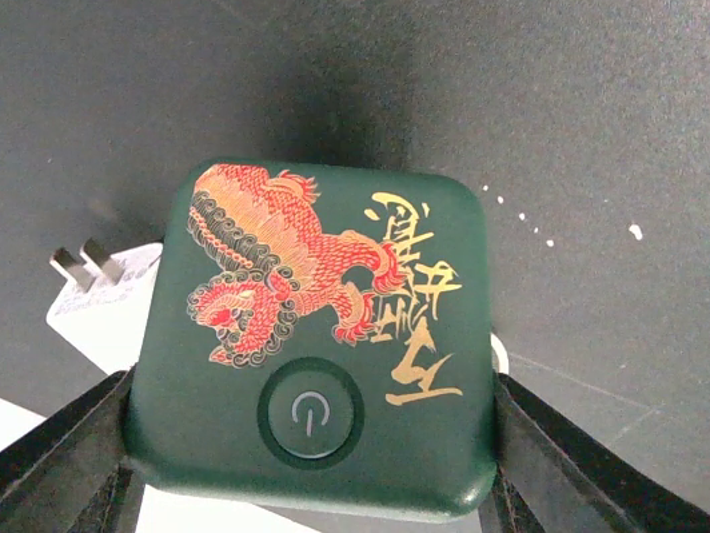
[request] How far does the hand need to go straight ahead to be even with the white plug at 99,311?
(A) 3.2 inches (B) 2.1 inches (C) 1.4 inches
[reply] B
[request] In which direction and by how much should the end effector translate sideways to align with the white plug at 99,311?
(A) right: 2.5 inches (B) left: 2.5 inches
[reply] B
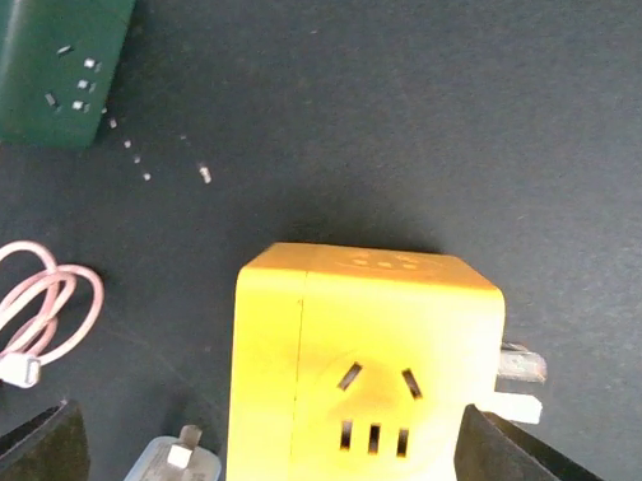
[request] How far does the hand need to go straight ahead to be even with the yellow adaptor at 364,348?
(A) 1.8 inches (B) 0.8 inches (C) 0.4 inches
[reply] B
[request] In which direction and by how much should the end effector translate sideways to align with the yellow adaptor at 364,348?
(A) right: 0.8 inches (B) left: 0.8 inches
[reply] A
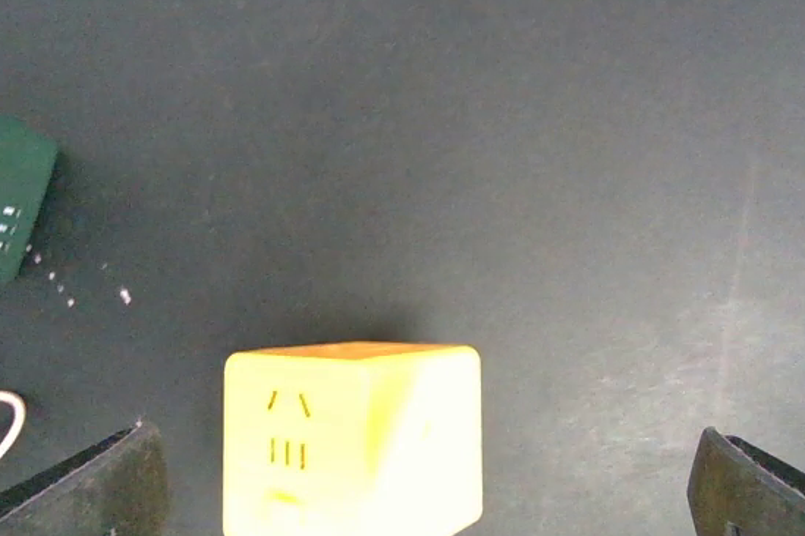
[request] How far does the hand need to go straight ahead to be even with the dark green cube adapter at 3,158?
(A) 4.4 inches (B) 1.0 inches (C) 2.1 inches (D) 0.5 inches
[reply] A
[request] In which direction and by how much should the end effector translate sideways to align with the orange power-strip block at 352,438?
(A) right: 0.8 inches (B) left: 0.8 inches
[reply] B
